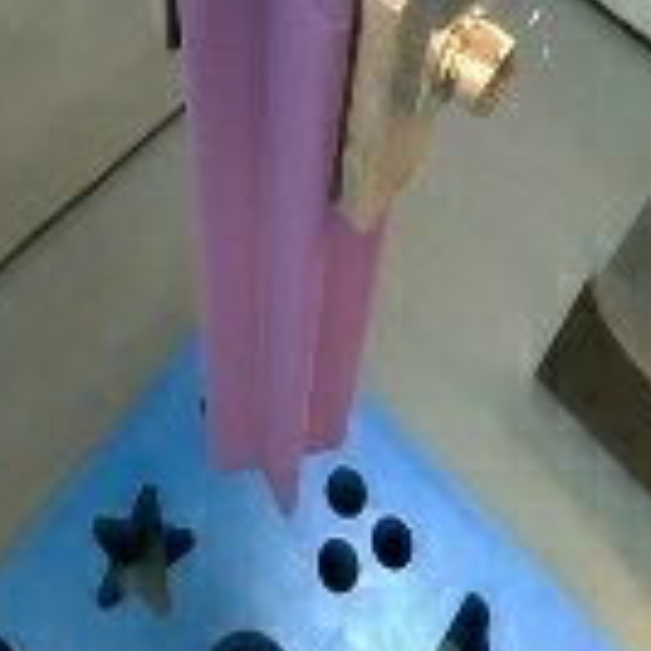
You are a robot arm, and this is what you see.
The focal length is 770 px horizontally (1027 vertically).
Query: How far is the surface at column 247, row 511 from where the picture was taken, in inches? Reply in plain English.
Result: Around 13.8 in.
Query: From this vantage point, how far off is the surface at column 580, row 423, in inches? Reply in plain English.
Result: Maybe 17.6 in.
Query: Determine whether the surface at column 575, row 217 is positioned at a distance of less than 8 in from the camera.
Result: no
